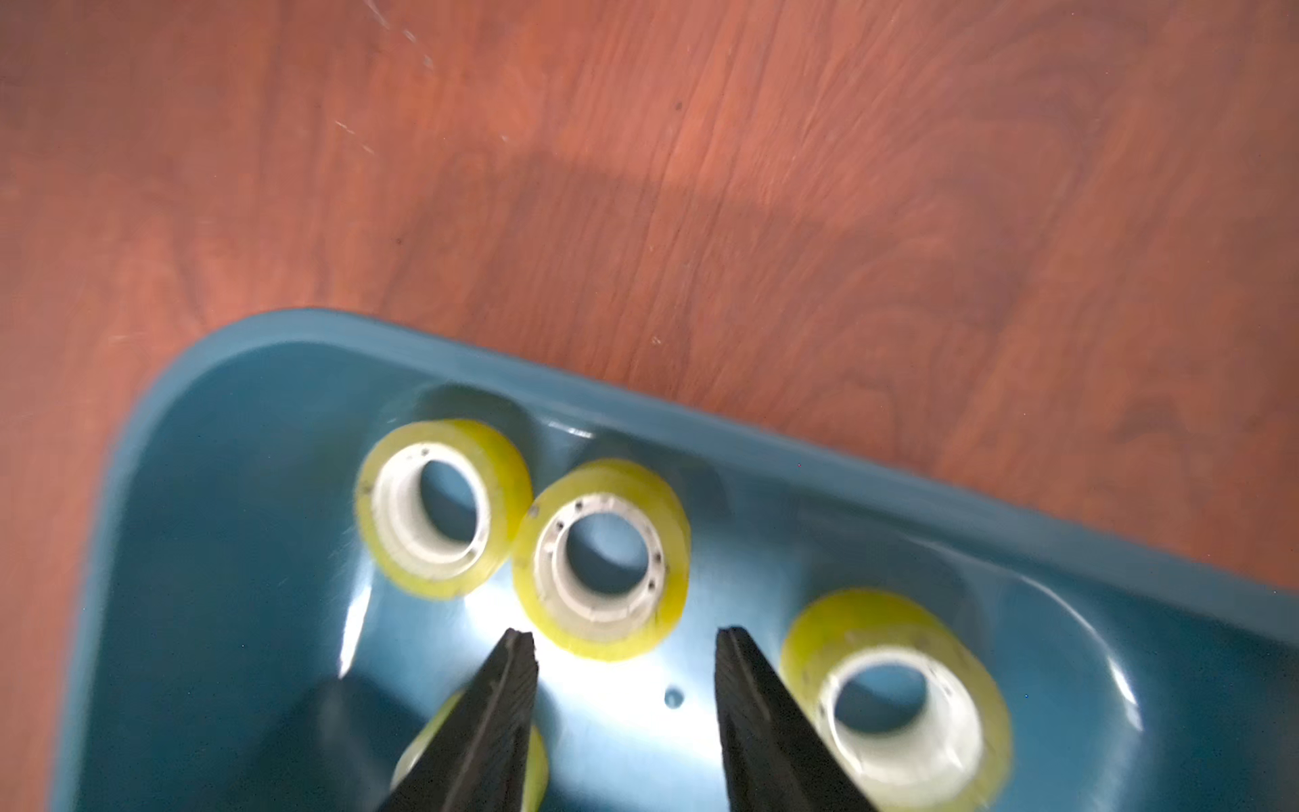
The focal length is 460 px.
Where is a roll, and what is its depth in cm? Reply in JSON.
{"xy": [430, 565], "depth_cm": 13.1}
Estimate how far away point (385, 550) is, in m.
0.130
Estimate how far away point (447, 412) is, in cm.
14.1
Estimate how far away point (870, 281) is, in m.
0.124
